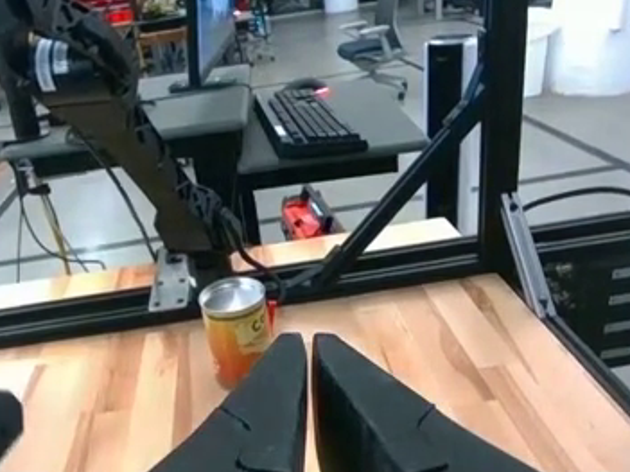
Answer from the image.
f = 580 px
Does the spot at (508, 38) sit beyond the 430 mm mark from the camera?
yes
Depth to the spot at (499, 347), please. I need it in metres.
0.630 m
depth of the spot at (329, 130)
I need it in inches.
43.5 in
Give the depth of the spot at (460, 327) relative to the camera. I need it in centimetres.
66.9 cm
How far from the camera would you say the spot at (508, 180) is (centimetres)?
72.6 cm
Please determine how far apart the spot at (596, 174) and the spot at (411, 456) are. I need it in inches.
136.9 in
